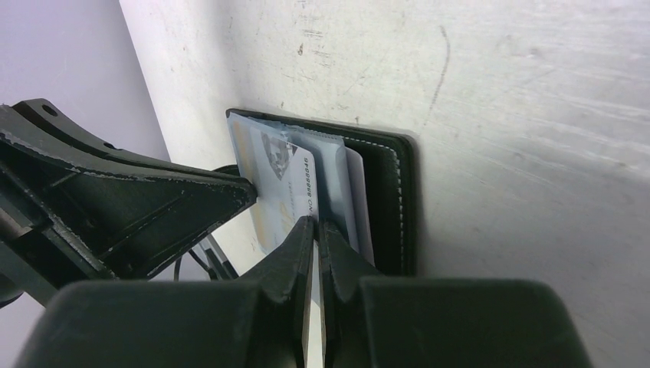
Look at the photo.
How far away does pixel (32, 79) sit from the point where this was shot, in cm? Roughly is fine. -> It's about 48 cm away.
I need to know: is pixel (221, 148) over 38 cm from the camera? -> nope
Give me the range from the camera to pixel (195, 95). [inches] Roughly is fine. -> About 11 in.
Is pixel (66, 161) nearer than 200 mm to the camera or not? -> yep
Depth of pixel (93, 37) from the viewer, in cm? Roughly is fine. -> I'd estimate 50 cm.
